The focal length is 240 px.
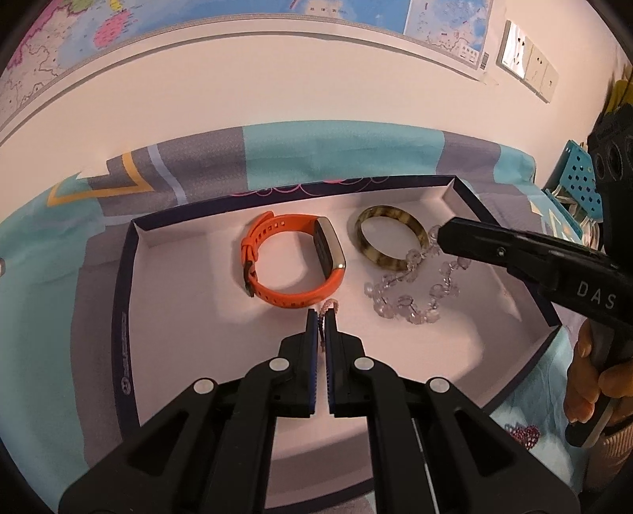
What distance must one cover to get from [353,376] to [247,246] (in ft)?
0.335

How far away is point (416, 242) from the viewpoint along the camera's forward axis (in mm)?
190

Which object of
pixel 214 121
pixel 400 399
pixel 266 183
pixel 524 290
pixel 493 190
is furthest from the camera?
pixel 493 190

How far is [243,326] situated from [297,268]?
0.171ft

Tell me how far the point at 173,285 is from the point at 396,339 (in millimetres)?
148

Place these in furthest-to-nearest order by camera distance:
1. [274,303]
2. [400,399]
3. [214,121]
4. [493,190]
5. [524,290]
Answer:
[493,190], [214,121], [524,290], [274,303], [400,399]

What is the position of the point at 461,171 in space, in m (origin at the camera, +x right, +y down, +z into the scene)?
(0.220, -0.130, 0.313)

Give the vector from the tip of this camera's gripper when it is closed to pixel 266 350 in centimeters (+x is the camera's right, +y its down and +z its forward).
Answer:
(-2.9, 1.9, -0.4)

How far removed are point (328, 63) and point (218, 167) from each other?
0.145 m

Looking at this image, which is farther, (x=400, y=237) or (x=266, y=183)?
(x=266, y=183)

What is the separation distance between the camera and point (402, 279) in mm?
163

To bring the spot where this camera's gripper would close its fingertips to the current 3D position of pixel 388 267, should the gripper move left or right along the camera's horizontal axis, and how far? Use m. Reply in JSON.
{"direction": "right", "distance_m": 0.049}

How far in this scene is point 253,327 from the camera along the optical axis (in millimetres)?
133

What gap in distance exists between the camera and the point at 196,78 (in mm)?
149

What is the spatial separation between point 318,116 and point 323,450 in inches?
10.78

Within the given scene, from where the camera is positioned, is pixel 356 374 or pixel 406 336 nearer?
pixel 356 374

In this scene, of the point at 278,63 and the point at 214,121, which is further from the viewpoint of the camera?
the point at 214,121

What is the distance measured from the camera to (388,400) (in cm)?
6.0

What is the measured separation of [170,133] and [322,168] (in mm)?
161

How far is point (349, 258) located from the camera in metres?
0.171

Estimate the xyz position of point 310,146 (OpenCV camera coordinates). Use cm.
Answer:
(-0.8, -10.8, 22.4)

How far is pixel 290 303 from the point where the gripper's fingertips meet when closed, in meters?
0.018

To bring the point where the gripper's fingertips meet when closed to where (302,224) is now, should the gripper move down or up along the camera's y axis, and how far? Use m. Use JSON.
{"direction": "up", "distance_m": 0.056}

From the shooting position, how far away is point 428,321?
148 mm

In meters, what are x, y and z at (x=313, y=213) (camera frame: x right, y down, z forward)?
(-0.004, -0.032, 0.188)

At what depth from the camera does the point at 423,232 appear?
0.613 ft

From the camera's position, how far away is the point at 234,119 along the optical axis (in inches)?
7.66
